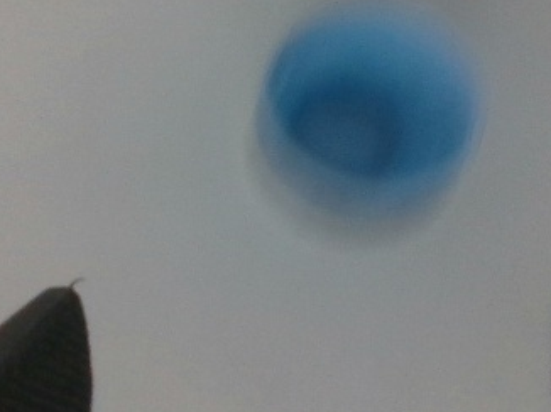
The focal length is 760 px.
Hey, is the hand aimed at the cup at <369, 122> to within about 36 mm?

No

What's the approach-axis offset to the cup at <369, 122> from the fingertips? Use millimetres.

Approximately 206 mm

